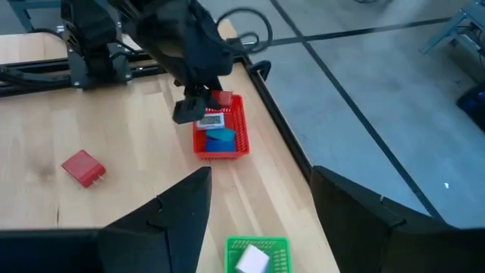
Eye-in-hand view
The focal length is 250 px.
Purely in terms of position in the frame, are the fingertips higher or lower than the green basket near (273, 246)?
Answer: higher
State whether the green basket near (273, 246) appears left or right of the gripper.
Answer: right
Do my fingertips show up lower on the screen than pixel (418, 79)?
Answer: yes
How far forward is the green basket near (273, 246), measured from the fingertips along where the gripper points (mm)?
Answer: 240
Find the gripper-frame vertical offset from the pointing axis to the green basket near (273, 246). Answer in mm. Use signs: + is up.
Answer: -279
